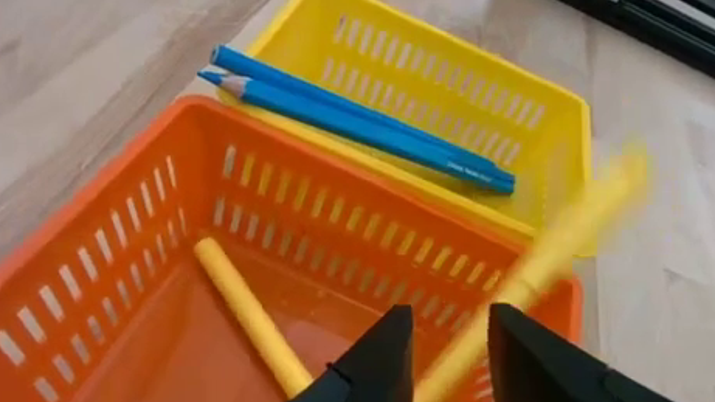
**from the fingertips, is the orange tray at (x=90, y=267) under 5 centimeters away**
no

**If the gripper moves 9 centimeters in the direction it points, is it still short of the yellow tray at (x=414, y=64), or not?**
yes

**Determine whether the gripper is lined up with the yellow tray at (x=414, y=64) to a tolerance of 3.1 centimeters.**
no

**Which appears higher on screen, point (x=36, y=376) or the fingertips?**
the fingertips

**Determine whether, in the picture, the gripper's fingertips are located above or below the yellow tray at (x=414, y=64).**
below

